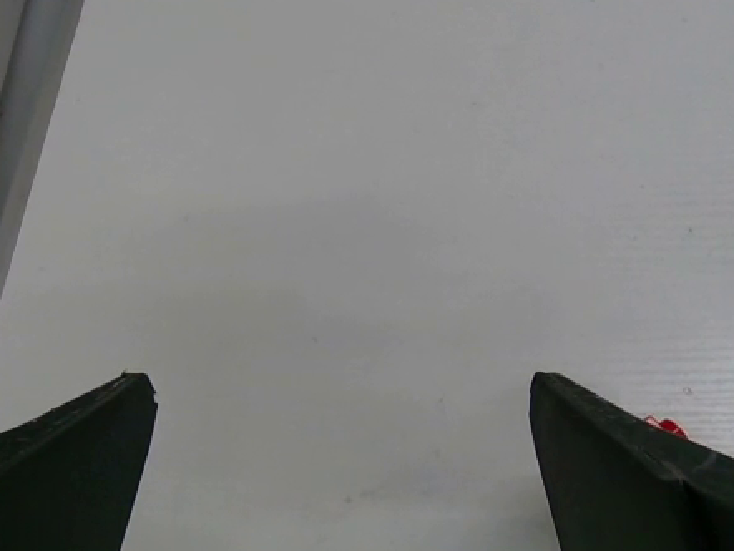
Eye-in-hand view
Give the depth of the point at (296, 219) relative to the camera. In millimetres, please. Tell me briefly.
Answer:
From where the picture was taken, the point at (296, 219) is about 313 millimetres away.
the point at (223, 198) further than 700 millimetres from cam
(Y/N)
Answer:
N.
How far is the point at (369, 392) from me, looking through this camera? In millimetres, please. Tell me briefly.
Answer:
The estimated depth of the point at (369, 392) from the camera is 271 millimetres.
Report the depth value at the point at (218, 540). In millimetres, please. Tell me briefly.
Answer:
Seen from the camera, the point at (218, 540) lies at a depth of 259 millimetres.
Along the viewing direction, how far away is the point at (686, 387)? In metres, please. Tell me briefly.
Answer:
Along the camera's viewing axis, the point at (686, 387) is 0.244 metres out.
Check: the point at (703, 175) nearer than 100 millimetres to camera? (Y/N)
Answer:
N.
